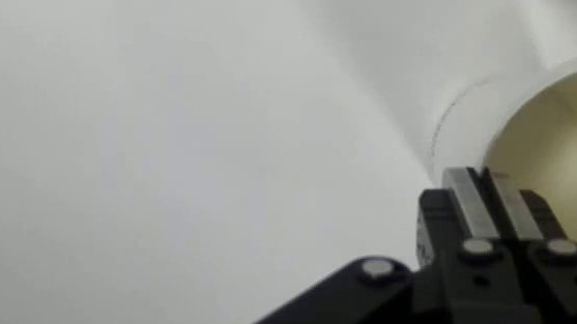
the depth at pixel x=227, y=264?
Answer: I'd estimate 25.8 cm.
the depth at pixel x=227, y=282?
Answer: I'd estimate 25.9 cm.
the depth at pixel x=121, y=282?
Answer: I'd estimate 25.2 cm.
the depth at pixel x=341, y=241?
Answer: I'd estimate 26.4 cm.
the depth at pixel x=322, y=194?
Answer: I'd estimate 25.9 cm.
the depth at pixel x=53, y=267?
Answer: I'd estimate 24.7 cm.
